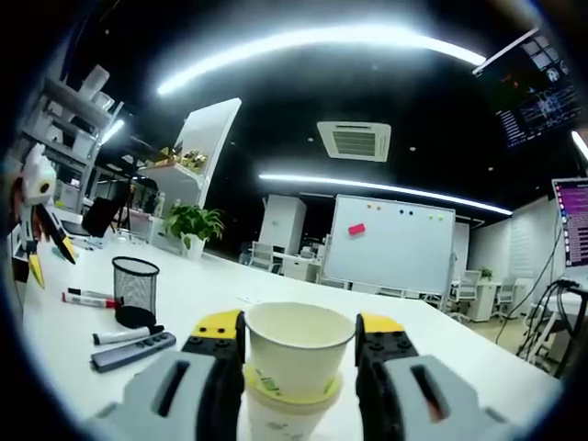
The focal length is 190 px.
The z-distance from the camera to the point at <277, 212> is 597.1 cm.
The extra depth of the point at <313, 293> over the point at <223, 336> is 72.6 cm.
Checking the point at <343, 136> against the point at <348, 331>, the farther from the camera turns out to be the point at <343, 136>.
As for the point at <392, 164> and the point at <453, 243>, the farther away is the point at <392, 164>.
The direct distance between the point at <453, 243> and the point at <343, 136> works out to 194.0 cm.
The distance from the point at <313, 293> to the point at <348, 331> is 73.9 cm.
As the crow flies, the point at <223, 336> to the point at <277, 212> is 596.1 cm.
